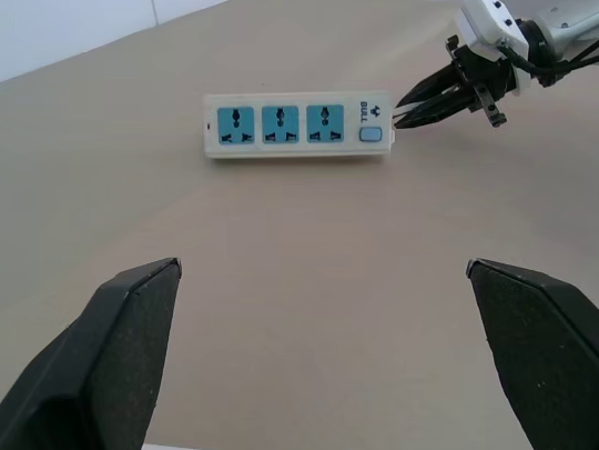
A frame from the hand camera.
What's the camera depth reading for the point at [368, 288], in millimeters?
295 mm
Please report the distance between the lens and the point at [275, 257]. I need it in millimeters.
317 mm
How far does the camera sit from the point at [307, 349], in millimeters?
261 mm
